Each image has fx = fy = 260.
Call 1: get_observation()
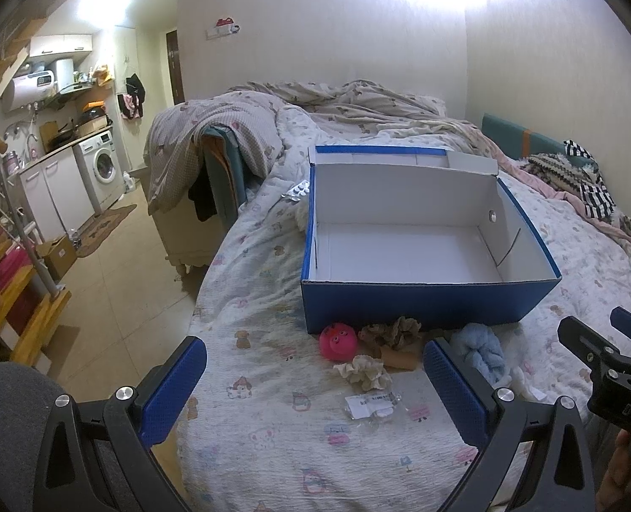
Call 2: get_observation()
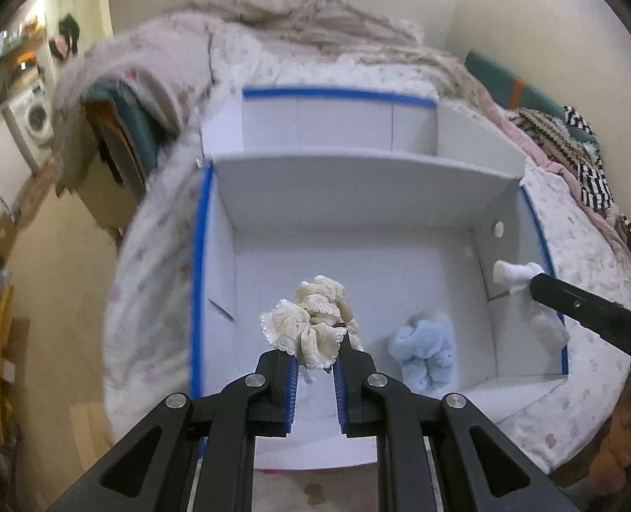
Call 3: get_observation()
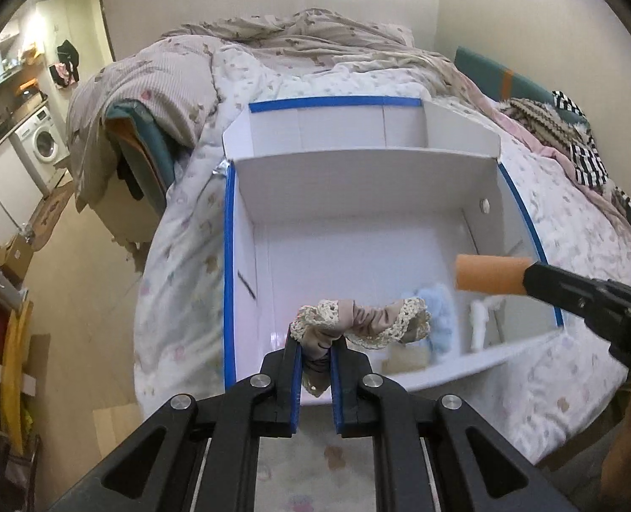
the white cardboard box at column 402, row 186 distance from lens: 31.1 cm
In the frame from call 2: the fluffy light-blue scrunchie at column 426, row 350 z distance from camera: 21.5 cm
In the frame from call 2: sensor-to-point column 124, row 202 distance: 69.3 cm
